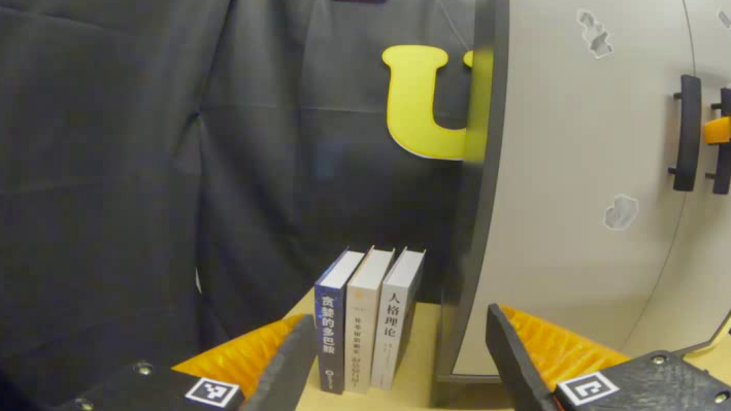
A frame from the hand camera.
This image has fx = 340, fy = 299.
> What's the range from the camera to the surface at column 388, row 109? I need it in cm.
approximately 79.7 cm
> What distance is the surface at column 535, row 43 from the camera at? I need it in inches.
approximately 11.1 in
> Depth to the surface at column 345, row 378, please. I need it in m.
approximately 0.519 m
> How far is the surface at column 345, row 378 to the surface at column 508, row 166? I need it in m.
approximately 0.486 m
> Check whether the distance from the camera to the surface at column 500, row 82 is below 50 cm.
yes
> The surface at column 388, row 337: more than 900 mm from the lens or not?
no
